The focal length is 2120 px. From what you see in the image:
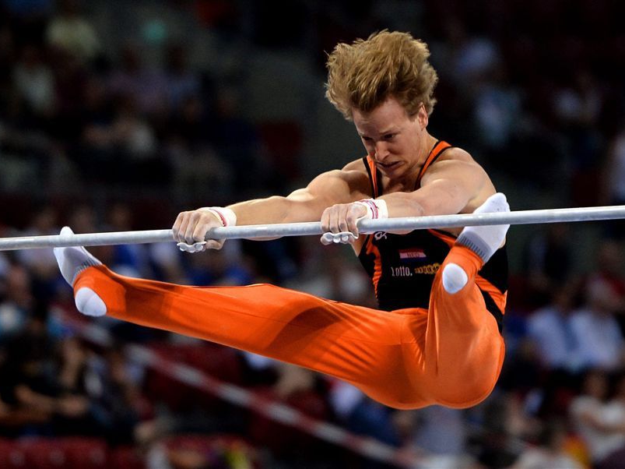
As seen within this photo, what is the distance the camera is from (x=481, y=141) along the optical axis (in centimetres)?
2393

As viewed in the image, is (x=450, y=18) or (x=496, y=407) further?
(x=450, y=18)

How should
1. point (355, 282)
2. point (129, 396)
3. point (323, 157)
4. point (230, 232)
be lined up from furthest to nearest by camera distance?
point (323, 157) > point (355, 282) > point (129, 396) > point (230, 232)

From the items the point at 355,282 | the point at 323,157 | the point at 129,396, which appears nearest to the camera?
the point at 129,396

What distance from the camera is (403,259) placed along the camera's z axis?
30.6ft

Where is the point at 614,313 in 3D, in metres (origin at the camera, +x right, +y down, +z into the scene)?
(2.88, 0.75, 20.31)

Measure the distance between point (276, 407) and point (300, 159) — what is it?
655 cm

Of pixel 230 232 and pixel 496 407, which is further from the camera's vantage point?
pixel 496 407

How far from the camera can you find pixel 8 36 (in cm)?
2086

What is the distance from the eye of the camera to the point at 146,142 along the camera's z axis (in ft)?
69.6

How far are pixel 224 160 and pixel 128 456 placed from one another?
676 centimetres

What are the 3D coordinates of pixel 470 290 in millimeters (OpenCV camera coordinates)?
(613, 216, 8252)

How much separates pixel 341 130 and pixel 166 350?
20.6ft

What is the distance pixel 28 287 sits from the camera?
17039 mm

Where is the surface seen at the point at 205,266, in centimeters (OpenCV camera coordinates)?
(-96, 28, 1900)

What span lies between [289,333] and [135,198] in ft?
34.7

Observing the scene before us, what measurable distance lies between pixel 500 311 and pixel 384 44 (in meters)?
1.35

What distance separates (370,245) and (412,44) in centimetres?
106

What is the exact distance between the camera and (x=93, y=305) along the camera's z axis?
8.83 metres

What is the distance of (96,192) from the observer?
19368 millimetres

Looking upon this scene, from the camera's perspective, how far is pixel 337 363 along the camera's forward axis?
9.35 meters

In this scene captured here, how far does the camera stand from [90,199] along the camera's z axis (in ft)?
63.0

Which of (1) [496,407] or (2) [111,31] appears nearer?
(1) [496,407]
